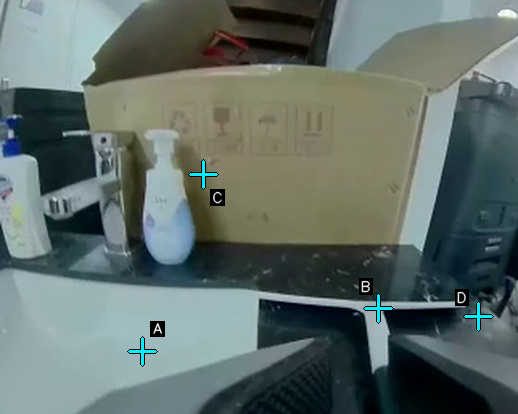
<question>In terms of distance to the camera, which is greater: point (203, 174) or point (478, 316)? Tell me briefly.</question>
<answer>Between point (203, 174) and point (478, 316), the object deeper in the scene is point (203, 174).</answer>
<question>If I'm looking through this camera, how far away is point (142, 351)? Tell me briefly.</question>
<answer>In this image, the depth of point (142, 351) is roughly 0.216m.</answer>
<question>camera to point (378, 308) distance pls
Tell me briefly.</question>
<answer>Relative to the camera, point (378, 308) sits at a depth of 0.204m.</answer>
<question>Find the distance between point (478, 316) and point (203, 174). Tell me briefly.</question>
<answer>The segment joining point (478, 316) and point (203, 174) has a length of 0.420m.</answer>
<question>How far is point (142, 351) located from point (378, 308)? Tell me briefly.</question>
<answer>The distance separating point (142, 351) and point (378, 308) is roughly 0.232m.</answer>
